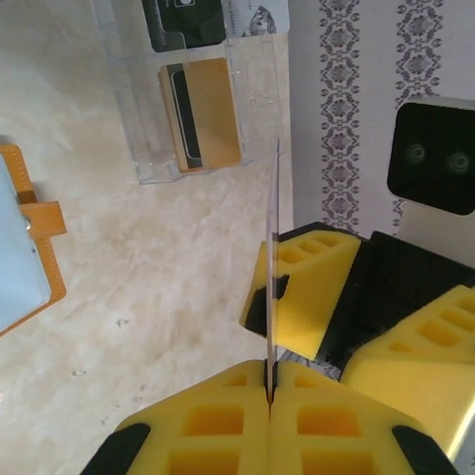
Gripper-frame vertical error to the dark card located at (182, 20)? Answer: 9.4 cm up.
Relative to the hand, does the orange card located at (214, 114) fall on the left or right? Answer: Left.
How far should I advance the hand so its fingertips are level with the dark card located at (182, 20)? Answer: Approx. 27.1 cm.
